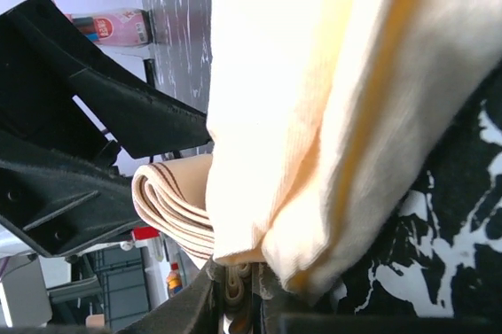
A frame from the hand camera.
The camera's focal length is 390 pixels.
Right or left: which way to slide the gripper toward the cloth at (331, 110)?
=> right
